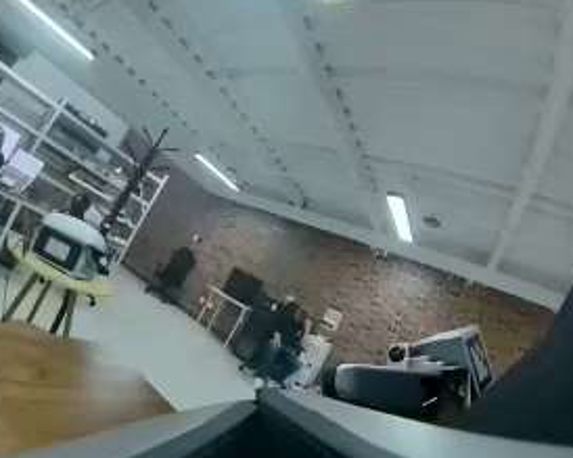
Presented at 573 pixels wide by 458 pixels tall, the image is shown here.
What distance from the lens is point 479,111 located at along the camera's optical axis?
7.213 ft

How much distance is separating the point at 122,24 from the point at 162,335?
3704 millimetres

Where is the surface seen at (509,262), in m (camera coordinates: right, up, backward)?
(3.097, -0.433, -3.943)

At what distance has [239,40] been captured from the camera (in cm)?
265.5

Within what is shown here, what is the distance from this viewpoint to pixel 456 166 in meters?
2.916

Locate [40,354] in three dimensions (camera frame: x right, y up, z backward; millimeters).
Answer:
(-524, -269, -530)

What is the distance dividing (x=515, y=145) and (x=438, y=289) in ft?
8.323

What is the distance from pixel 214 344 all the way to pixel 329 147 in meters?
3.173

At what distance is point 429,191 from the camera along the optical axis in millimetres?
3541

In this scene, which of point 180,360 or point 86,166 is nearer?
point 180,360

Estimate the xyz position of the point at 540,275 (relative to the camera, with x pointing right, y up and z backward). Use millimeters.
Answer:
(3530, -595, -3771)

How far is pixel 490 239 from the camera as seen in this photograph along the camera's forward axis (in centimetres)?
374.4

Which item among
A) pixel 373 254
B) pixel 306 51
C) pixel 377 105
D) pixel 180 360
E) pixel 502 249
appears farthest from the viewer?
pixel 373 254

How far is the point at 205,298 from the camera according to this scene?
524.4 centimetres

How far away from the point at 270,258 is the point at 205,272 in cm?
122.6

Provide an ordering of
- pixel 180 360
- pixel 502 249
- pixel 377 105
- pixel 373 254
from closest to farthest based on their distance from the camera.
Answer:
pixel 377 105 → pixel 180 360 → pixel 502 249 → pixel 373 254

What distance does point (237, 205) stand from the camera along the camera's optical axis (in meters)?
5.964

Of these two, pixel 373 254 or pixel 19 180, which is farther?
pixel 373 254

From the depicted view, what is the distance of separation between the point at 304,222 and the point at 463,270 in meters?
2.592

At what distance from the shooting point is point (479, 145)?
8.221 ft

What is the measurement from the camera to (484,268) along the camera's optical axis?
415.3 cm

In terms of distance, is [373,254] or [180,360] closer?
[180,360]

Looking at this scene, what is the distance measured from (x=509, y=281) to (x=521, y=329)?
0.684 m
